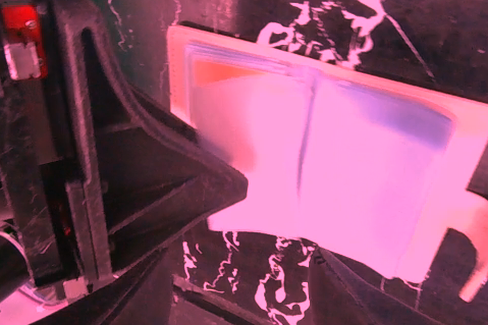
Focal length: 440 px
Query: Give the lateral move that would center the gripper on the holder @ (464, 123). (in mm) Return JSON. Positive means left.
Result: {"left_mm": -92}
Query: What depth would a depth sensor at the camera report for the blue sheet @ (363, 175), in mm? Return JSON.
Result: {"estimate_mm": 209}
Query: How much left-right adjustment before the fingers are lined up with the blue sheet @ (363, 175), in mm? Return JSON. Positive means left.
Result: {"left_mm": -59}
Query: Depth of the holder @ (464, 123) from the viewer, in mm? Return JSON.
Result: {"estimate_mm": 179}
